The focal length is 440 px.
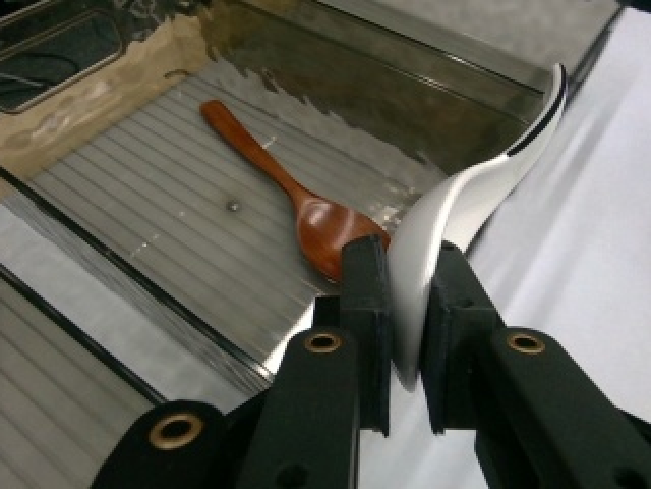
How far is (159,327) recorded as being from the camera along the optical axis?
0.713 feet

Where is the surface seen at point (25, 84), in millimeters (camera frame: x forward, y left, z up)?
(263, 170, 91)

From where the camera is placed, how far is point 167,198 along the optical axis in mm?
266

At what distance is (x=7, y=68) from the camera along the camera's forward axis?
25.3 centimetres

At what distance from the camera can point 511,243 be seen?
0.803ft

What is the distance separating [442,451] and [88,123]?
0.936ft

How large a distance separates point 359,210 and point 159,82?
180 millimetres

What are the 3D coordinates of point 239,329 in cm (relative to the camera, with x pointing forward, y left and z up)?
(22.0, 4.2, -4.1)

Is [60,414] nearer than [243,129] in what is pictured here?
Yes

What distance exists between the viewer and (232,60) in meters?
0.302

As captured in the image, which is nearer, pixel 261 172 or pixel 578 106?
pixel 261 172

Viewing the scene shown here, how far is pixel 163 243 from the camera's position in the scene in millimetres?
248

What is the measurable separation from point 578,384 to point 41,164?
31.2cm

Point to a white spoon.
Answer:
(481, 178)

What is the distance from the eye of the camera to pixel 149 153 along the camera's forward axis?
287 millimetres

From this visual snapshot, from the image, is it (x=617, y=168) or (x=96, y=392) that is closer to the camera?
(x=96, y=392)

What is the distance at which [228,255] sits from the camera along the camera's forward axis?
0.243m

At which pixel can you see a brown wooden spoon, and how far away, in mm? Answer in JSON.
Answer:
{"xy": [330, 235], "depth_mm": 233}

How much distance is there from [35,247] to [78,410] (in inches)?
3.88
